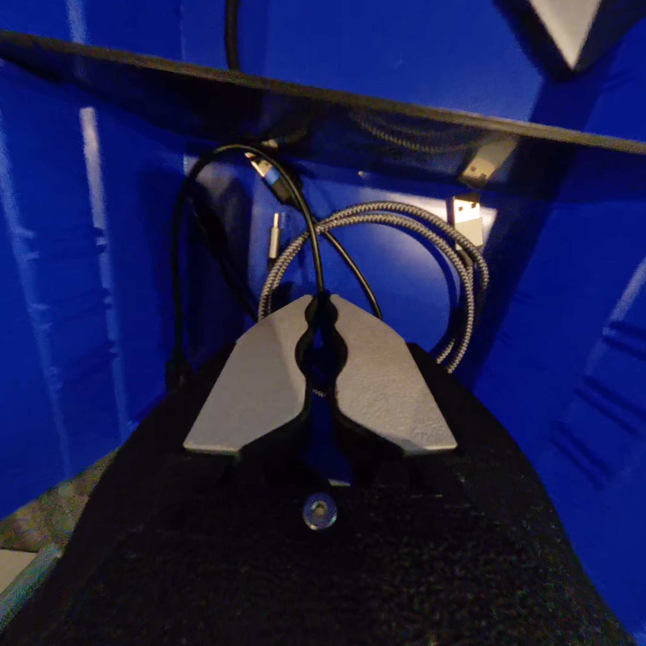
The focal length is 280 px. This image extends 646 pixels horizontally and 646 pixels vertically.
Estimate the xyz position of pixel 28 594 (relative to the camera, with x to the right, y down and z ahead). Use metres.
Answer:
(-1.599, 1.479, 1.501)

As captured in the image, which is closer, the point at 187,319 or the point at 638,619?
the point at 638,619

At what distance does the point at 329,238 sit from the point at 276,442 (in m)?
0.104

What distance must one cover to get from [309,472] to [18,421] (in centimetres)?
12.5

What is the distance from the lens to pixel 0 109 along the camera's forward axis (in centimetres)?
7.0

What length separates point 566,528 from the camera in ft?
0.356

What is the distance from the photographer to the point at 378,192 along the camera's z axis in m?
0.138

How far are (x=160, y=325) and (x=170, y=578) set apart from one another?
0.129 meters

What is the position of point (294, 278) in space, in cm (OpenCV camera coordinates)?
(-1.6, -2.5, 15.7)

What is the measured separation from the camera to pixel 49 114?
0.264 ft

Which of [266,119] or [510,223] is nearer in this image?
[266,119]

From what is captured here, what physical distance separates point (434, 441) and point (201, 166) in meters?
0.148

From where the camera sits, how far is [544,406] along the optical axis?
0.411 ft

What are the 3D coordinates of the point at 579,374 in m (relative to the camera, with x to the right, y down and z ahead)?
(0.103, 0.021, 0.111)

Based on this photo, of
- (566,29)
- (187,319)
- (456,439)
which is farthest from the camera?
(187,319)

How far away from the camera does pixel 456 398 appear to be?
0.253 feet

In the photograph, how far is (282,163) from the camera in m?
0.134

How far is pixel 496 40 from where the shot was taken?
0.115 metres

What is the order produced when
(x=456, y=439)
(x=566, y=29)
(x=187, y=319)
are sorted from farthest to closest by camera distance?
1. (x=187, y=319)
2. (x=566, y=29)
3. (x=456, y=439)

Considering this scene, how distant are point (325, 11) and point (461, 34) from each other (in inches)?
2.25

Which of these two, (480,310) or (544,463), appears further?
(480,310)

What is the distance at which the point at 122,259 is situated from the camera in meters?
0.115

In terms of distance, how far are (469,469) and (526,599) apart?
2.2 cm
